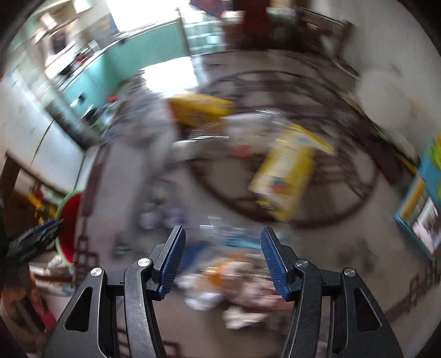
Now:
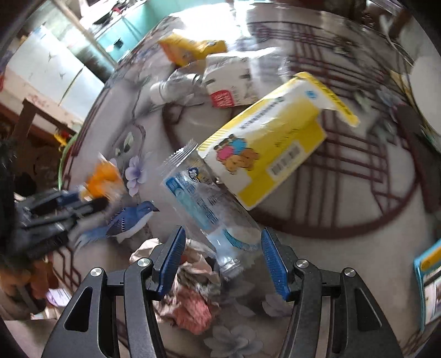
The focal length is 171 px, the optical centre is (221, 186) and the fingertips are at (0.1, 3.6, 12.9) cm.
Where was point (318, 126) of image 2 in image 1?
[309, 158]
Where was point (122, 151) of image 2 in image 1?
[155, 205]
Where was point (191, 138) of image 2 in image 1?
[225, 184]
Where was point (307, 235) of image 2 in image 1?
[320, 227]
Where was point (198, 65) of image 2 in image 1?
[215, 125]
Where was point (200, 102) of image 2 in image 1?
[221, 155]
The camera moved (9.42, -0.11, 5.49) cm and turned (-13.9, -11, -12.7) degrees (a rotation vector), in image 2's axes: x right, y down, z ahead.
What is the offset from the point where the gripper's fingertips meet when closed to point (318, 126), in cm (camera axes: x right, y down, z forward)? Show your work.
Match in image 1: (309, 158)
Lens distortion: large, but it mostly cancels out here
Without the rotation = (309, 158) rotated by (13.9, 11, 12.7) degrees = (374, 135)
Disparity in x = 374 − 318 = 56 px
Pixels from centre = 374 − 221 = 153 px
Depth = (focal length × move right − pixels from centre × move ahead) / disparity = (171 × 9.42 − 153 × 5.49) / 56 = (1610.82 − 839.97) / 56 = 770.85 / 56 = 13.8 cm
Right of the camera ≈ 9.5 cm
Down from the camera ≈ -5.8 cm
From the fingertips = (right, down, depth) − fingertips = (9.5, -5.8, 13.8) − (0.1, 3.6, 12.9) = (9.4, -9.4, 0.9) cm
Would the fingertips close on that exact spot? no
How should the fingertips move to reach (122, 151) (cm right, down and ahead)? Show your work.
Match in image 1: (155, 205)
Lens distortion: too large to triangulate
Depth by eye ≈ 21.4 cm
Right of the camera ≈ -14.3 cm
Down from the camera ≈ -5.0 cm
From the fingertips = (right, down, depth) − fingertips = (-14.3, -5.0, 21.4) − (0.1, 3.6, 12.9) = (-14.4, -8.6, 8.5) cm
Would the fingertips close on that exact spot? no
